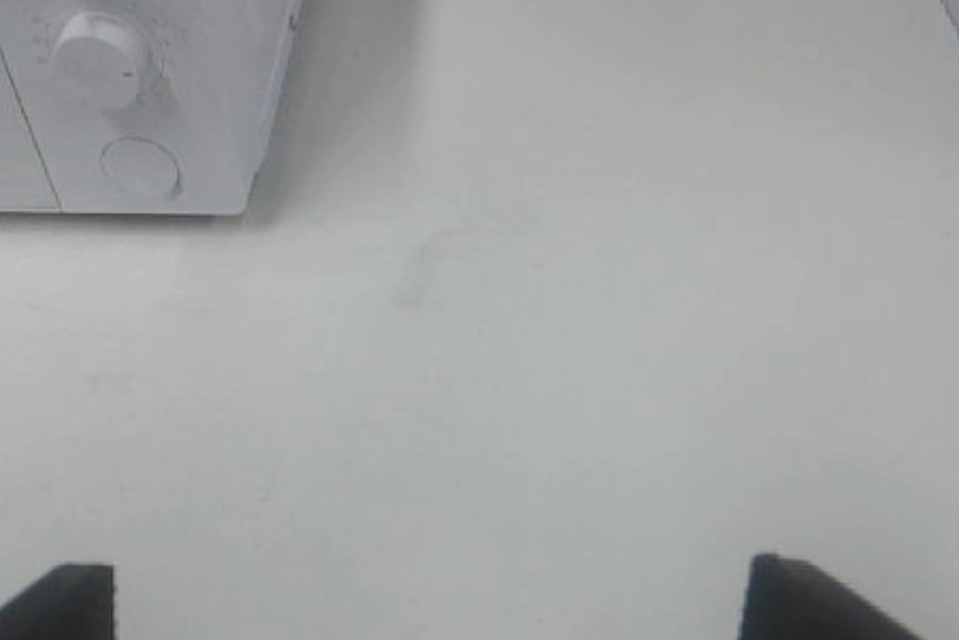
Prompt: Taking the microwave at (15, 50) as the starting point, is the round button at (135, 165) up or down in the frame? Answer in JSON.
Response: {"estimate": "down"}

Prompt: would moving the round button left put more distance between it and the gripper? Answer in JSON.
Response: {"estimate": true}

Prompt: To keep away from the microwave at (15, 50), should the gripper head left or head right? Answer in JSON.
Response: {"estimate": "right"}

